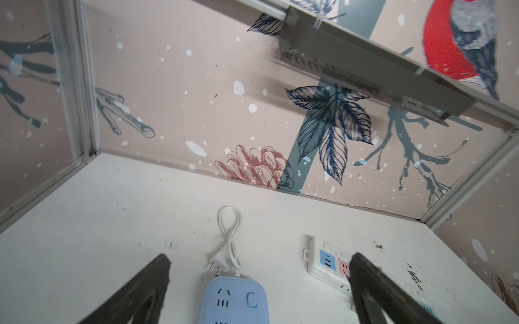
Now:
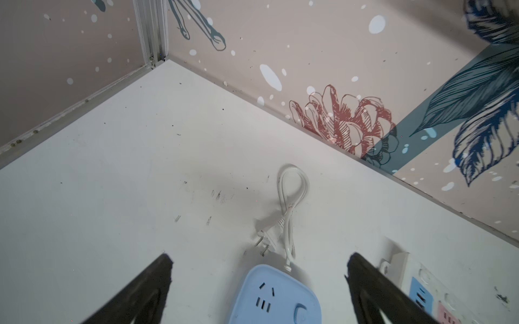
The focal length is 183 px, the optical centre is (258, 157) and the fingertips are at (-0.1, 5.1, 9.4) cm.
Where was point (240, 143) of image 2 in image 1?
[181, 202]
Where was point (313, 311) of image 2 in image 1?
[259, 293]
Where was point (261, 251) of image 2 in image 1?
[215, 273]
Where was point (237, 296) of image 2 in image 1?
[201, 305]
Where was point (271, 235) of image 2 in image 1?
[220, 257]
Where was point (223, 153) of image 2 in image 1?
[169, 212]
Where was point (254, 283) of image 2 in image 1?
[212, 291]
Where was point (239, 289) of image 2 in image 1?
[202, 301]
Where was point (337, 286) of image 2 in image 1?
[276, 274]
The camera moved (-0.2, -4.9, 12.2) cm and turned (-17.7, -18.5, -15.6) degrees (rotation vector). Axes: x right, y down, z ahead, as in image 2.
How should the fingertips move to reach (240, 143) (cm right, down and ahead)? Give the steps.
Match in image 1: (181, 202)
Lens distortion: small, but non-square pixels can throw off triangulation
Estimated depth ≈ 33.8 cm
Right of the camera ≈ -3.3 cm
Down from the camera ≈ -2.4 cm
From the fingertips = (right, down, depth) - fingertips = (-3.3, -2.4, 33.8) - (-0.1, 5.1, 9.4) = (-3.2, -7.5, 24.4) cm
If I closed now, would that point be between the fingertips? no
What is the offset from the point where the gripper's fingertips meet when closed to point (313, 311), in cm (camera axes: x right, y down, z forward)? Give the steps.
Match in image 1: (259, 293)
Lens distortion: small
Without the rotation = (259, 293) rotated by (17.7, 18.5, 15.6) degrees = (289, 225)
Disparity in y = 225 - 311 = -86 px
Pixels from centre = 225 - 157 = 68 px
Depth = (focal length * move down - pixels from centre * move ahead) / disparity = (183 * (-4.9) - 68 * 12.2) / (-86) = (-896.7 - 829.6) / (-86) = -1726.3 / (-86) = 20.1 cm
Right of the camera ≈ 6.0 cm
Down from the camera ≈ 15.9 cm
From the fingertips = (right, down, depth) - fingertips = (6.0, 15.9, 20.1) - (-0.1, 5.1, 9.4) = (6.1, 10.8, 10.7) cm
If I closed now, would that point be between the fingertips? no
